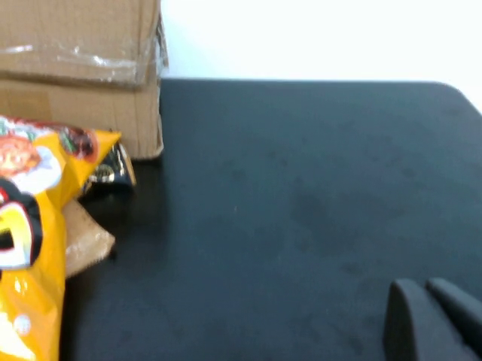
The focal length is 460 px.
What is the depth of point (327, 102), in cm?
62.3
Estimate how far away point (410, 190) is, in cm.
49.5
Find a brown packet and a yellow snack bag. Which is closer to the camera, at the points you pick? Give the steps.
Brown packet: pixel (89, 242), depth ≈ 38.1 cm
Yellow snack bag: pixel (44, 167), depth ≈ 32.7 cm
Compare the depths: 32.7 < 38.1
Closer: yellow snack bag
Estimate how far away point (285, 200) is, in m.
0.462
